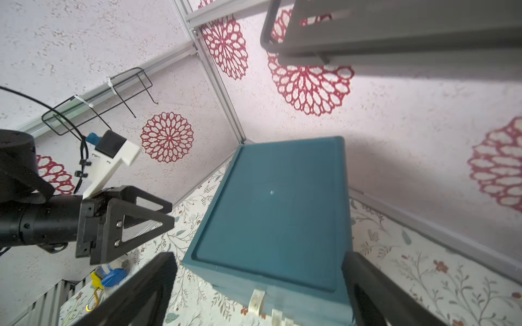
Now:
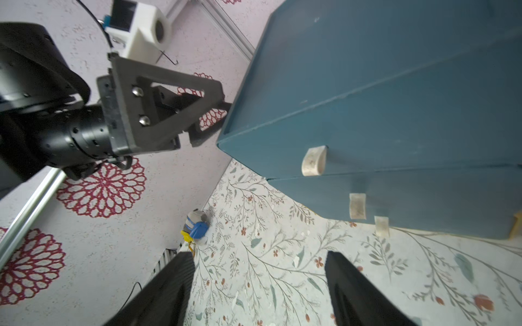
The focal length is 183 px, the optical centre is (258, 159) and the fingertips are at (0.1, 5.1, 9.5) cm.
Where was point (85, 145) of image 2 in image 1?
[31, 238]
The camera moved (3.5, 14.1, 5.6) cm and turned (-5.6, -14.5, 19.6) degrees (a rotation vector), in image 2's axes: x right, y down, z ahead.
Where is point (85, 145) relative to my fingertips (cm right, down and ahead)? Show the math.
Match in image 1: (31, 238)
Lens distortion: small
Corrected for the turn = (31, 238) rotated by (5.6, 14.5, -19.6) degrees = (153, 252)
Parallax in y = 252 - 145 = 107 px
Pixels from centre = 252 - 159 = 93 px
Depth = (focal length * move down - pixels from centre * move ahead) / parallax = (183 * 14.1 - 93 * 5.6) / 107 = (2580.3 - 520.8) / 107 = 2059.5 / 107 = 19.2 cm
Right of the camera: about -18.3 cm
Down from the camera: about -1.4 cm
From the fingertips = (right, down, depth) - fingertips = (-18.3, -1.4, 19.2) - (0.1, 5.1, 9.5) = (-18.4, -6.5, 9.7) cm
Between the fingers? no
